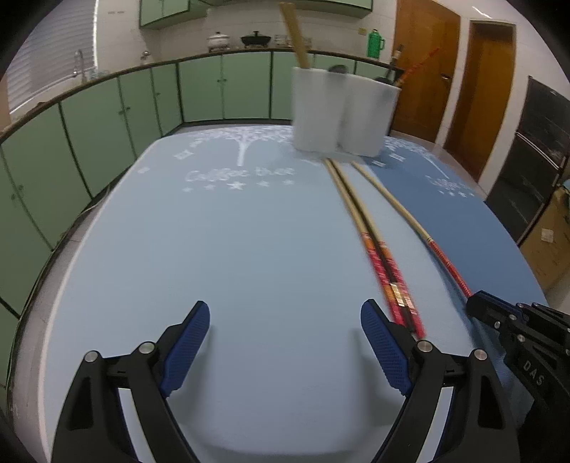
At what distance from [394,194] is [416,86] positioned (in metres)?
2.740

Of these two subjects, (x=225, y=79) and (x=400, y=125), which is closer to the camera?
(x=225, y=79)

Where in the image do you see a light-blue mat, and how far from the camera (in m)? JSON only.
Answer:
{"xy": [178, 249], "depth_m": 0.164}

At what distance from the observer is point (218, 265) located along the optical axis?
6.15 inches

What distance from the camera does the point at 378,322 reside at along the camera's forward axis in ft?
0.298

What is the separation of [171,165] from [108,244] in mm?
147

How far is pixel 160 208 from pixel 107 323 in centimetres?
12.8

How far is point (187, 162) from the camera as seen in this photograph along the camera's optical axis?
265 millimetres

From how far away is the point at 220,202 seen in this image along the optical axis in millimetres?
206

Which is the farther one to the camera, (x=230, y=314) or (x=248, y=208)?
(x=248, y=208)

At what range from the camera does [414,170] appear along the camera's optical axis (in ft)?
0.963

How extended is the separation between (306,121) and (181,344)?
0.289m

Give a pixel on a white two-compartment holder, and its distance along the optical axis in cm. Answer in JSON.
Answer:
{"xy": [342, 114], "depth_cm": 26.3}

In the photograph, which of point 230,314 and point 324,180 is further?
point 324,180

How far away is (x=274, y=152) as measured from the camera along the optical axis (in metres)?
0.288

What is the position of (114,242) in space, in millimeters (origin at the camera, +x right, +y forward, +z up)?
(-165, 165, 0)

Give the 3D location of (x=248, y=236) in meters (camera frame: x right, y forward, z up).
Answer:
(-0.030, 0.177, 0.004)

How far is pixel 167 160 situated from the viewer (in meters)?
0.273

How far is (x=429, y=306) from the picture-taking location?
0.137m
